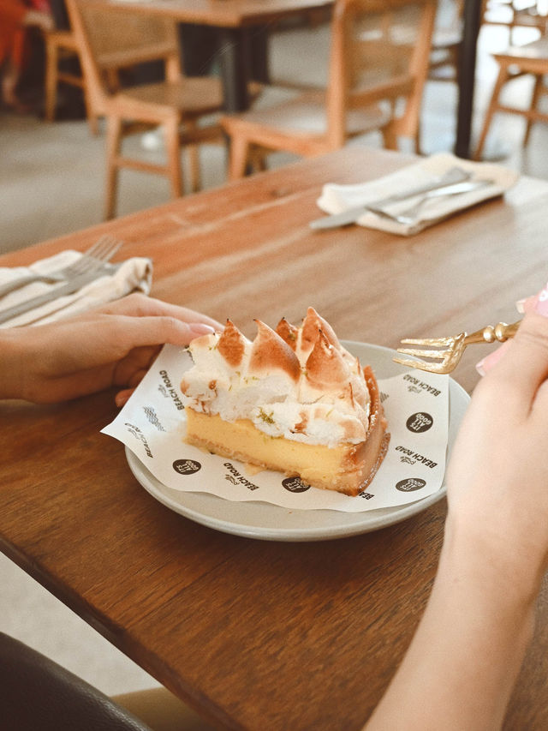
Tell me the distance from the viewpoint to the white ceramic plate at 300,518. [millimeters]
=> The camera is 661mm from the white ceramic plate at 300,518.
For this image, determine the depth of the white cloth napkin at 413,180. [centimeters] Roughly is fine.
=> That's 116cm.
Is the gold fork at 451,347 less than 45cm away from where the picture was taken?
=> no
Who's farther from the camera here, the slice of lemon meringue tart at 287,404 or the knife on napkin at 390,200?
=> The knife on napkin, it's more distant.
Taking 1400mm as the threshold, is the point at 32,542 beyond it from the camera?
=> no
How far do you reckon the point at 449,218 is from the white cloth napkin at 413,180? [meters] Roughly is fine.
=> The distance is about 0.09m.
